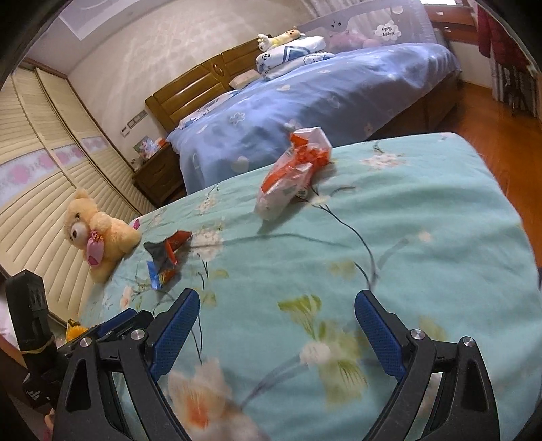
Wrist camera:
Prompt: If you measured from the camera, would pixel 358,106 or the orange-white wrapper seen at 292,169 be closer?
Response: orange-white wrapper seen at 292,169

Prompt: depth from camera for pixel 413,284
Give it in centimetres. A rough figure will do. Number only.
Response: 11

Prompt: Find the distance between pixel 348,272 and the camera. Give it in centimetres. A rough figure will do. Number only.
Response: 14

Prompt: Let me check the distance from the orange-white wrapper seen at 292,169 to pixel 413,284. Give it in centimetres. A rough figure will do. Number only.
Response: 15

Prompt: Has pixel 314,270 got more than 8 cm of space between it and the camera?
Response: yes

